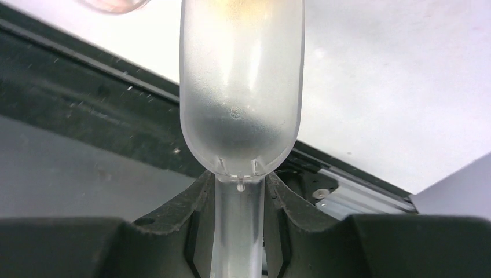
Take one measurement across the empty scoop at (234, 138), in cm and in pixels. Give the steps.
True size ≈ 5.5 cm
Edges: (184, 138), (296, 138)
Apparent size = 296 - 184 = 112 px
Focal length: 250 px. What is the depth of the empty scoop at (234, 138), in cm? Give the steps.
Distance from the camera = focal length * true size / apparent size = 250 * 5.5 / 112 = 12.3 cm
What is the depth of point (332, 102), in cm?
33.2
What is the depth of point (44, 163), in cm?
41.2
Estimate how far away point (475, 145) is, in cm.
38.6
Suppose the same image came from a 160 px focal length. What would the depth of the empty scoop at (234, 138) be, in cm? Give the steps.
Distance from the camera = focal length * true size / apparent size = 160 * 5.5 / 112 = 7.9 cm
